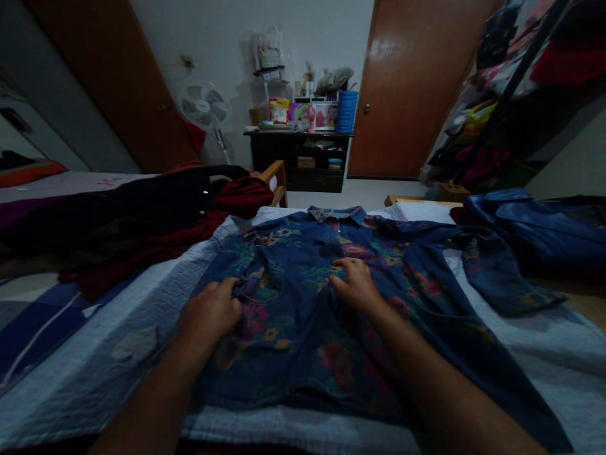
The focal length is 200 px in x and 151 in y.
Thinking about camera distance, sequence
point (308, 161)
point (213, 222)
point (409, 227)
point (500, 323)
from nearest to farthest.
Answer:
1. point (500, 323)
2. point (213, 222)
3. point (409, 227)
4. point (308, 161)

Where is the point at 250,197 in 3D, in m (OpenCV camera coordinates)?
(-0.143, -0.109, 0.546)

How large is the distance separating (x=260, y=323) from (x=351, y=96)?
1.78m

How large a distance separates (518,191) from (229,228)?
0.78 m

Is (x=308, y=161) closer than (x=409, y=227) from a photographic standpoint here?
No

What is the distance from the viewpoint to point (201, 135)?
223.2cm

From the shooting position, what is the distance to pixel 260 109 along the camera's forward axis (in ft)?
5.28

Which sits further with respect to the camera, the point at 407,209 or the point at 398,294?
the point at 407,209

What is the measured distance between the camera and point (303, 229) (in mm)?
634

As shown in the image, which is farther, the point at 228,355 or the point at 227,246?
the point at 227,246

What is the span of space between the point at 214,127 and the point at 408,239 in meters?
2.13

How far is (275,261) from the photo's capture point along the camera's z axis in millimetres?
496

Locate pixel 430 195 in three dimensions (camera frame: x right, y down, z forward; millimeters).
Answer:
(737, -246, 1097)

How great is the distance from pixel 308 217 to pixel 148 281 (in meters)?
0.48

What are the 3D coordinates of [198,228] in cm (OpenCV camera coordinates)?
(-23.2, 0.3, 44.8)

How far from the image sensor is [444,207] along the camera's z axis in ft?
2.24

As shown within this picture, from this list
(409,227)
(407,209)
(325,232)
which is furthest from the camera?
(407,209)

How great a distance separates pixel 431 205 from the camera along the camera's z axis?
0.70m

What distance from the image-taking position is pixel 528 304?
325mm

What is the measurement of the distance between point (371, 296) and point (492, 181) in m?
1.74

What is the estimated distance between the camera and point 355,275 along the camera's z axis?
0.34 m

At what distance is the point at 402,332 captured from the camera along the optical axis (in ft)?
0.88

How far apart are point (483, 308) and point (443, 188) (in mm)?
992
